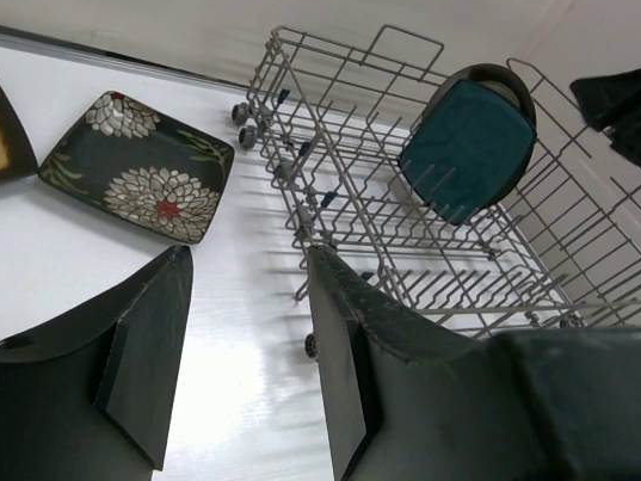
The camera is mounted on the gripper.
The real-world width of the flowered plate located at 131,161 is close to 0.19 m.
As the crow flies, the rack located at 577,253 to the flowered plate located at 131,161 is 0.78 m.
